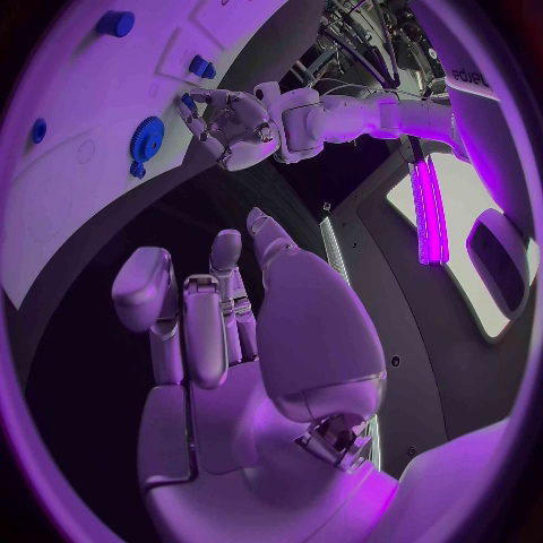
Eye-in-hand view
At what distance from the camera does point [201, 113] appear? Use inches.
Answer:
about 11 in
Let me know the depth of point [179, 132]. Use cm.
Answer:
about 26 cm
